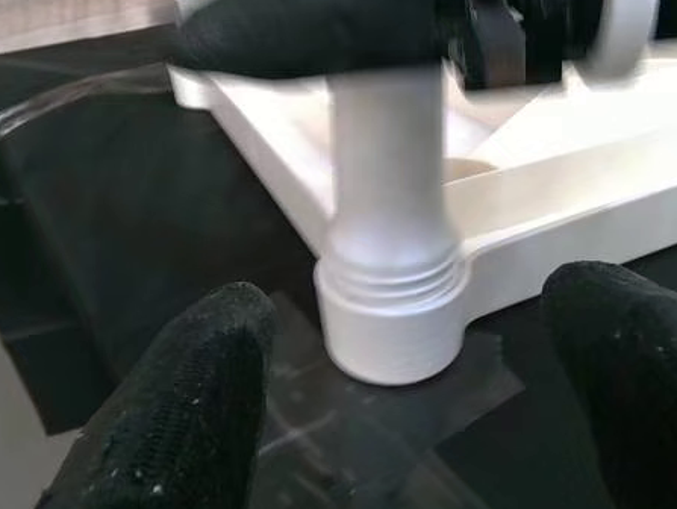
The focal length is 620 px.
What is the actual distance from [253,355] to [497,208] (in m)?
0.16

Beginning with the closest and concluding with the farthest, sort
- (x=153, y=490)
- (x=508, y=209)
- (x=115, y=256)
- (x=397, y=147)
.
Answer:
(x=153, y=490)
(x=397, y=147)
(x=508, y=209)
(x=115, y=256)

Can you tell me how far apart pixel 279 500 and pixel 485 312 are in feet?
0.33

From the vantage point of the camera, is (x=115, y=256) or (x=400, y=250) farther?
(x=115, y=256)

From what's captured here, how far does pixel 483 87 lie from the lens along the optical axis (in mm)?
139

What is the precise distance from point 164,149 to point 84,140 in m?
0.06

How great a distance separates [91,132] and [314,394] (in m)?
0.29

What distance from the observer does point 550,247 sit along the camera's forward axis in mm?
231

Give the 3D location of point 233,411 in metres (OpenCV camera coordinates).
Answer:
(-0.013, 0.019, 0.079)

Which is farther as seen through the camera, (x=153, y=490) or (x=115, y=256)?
(x=115, y=256)

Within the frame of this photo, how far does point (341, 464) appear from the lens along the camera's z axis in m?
0.20

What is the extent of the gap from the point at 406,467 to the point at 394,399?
1.03 inches

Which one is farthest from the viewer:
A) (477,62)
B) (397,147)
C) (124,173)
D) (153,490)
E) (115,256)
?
(124,173)

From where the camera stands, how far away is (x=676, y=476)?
0.07 metres

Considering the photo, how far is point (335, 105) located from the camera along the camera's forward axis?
0.17m

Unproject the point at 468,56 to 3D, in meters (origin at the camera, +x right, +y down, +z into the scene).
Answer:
(0.029, -0.044, 0.134)

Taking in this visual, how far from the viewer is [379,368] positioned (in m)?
0.21

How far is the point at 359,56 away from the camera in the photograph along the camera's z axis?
14.2 centimetres

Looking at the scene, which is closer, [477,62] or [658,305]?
[658,305]

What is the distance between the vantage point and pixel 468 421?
0.21 m

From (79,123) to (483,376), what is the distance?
0.35 metres

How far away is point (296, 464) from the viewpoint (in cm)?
20.2

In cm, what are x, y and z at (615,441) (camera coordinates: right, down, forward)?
(3.4, 2.3, 7.6)
